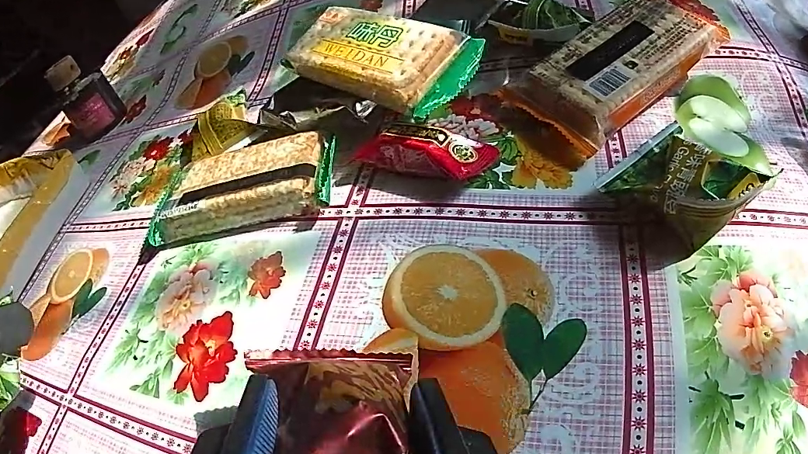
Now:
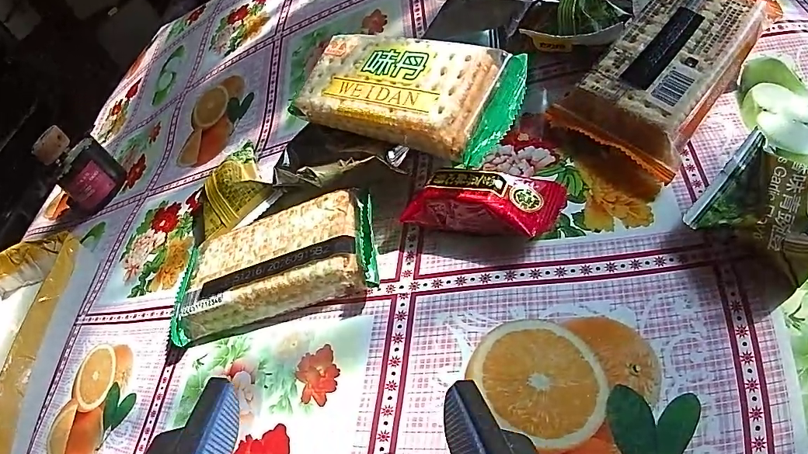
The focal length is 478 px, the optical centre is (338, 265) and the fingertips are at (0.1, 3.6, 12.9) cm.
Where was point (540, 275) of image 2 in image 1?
[464, 214]
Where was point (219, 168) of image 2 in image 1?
[212, 108]
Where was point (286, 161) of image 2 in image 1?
[271, 105]
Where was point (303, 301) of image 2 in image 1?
[265, 215]
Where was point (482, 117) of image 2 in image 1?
[435, 82]
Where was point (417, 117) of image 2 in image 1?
[382, 76]
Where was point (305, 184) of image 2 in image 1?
[284, 126]
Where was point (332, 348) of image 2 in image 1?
[282, 255]
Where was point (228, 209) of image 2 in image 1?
[214, 140]
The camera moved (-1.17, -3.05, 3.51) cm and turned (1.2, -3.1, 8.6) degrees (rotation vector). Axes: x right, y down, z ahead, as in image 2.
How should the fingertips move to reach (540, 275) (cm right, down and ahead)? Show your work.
In image 1: (464, 214)
Lens distortion: small
With the camera's turn undone = (464, 214) rotated by (-1.2, 3.1, -8.6) degrees = (483, 203)
Shift in y = 203 - 275 = -72 px
Pixels from centre = 203 - 265 = -62 px
Depth = (focal length * move down - pixels from centre * move ahead) / shift = (478 * (-3.05) - (-62) * 3.51) / (-72) = (-1457.9 - (-217.62)) / (-72) = -1240.28 / (-72) = 17.2 cm
Right of the camera ~ 7.7 cm
Down from the camera ~ 0.4 cm
Offset = (right, down, depth) - fingertips = (7.7, 0.4, 17.2) - (0.1, 3.6, 12.9) = (7.6, -3.2, 4.3) cm
If I closed now, would that point be between the fingertips? no
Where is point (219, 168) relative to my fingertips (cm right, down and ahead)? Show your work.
In image 1: (212, 108)
Lens distortion: too large to triangulate
Depth ~ 27.8 cm
Right of the camera ~ -7.2 cm
Down from the camera ~ -5.9 cm
Offset = (right, down, depth) - fingertips = (-7.2, -5.9, 27.8) - (0.1, 3.6, 12.9) = (-7.3, -9.5, 14.9) cm
If I closed now, would that point be between the fingertips? no
